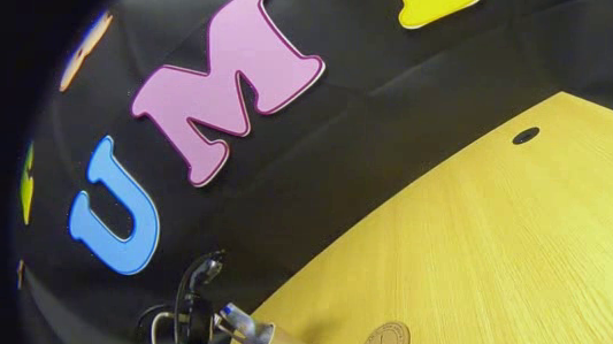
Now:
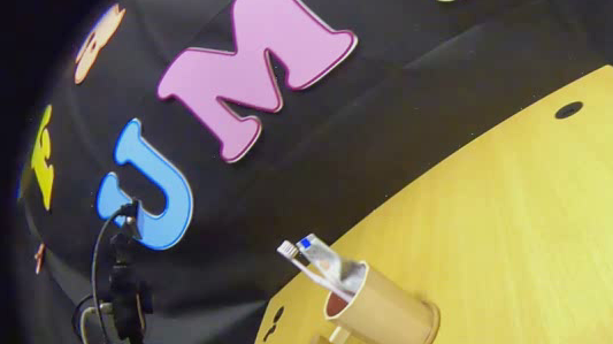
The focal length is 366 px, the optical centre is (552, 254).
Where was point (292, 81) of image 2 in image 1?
[261, 105]
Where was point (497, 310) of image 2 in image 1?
[467, 320]
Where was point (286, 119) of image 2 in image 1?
[253, 144]
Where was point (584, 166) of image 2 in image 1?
[542, 185]
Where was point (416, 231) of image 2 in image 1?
[382, 254]
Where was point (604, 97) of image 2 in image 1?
[559, 122]
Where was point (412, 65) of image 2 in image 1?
[376, 92]
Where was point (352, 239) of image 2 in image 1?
[319, 264]
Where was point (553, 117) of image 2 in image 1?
[511, 143]
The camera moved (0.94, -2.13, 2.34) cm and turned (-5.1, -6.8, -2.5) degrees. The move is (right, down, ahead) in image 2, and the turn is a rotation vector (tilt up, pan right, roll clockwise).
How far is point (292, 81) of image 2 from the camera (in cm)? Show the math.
Match in image 1: (261, 105)
Lens distortion: too large to triangulate
Estimated depth ≈ 48.4 cm
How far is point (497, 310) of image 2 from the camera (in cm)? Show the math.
Match in image 1: (467, 320)
Lens distortion: too large to triangulate
Estimated depth ≈ 36.1 cm
